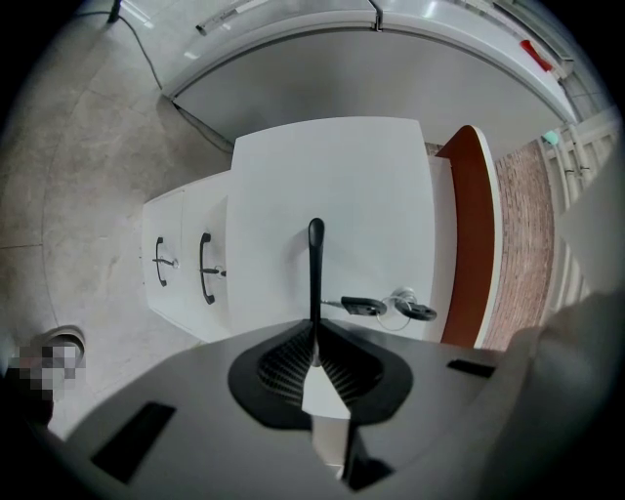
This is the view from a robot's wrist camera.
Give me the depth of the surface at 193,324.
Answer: Approximately 24.2 centimetres
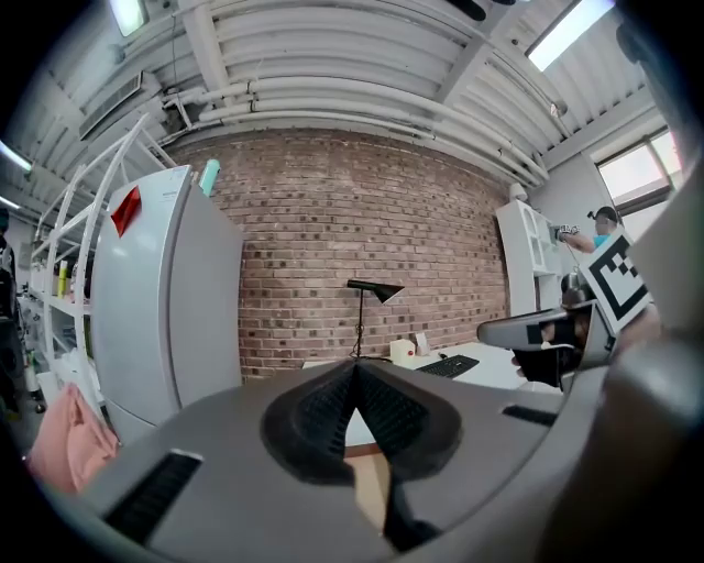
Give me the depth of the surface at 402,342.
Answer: Approximately 89.8 centimetres
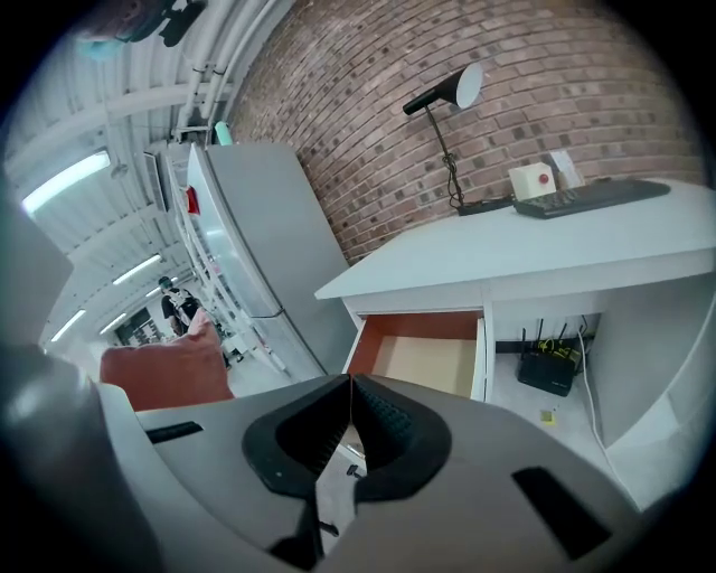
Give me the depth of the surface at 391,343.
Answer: Approximately 45.4 centimetres
